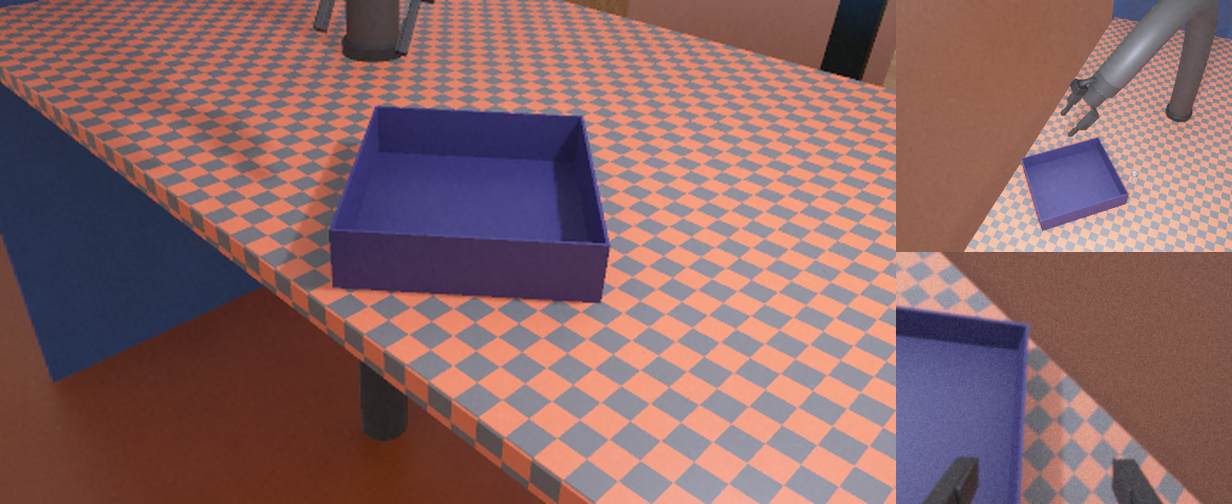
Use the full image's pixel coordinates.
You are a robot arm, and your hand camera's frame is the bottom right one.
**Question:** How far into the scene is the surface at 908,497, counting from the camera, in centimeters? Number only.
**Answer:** 26.1

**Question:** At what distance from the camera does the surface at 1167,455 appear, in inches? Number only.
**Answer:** 46.8

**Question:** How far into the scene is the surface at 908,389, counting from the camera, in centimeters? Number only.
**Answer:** 29.0

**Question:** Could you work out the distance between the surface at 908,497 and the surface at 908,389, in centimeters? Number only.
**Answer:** 9.1

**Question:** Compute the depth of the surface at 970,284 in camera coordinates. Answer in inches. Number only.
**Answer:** 13.9

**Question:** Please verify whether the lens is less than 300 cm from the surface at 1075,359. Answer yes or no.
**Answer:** yes

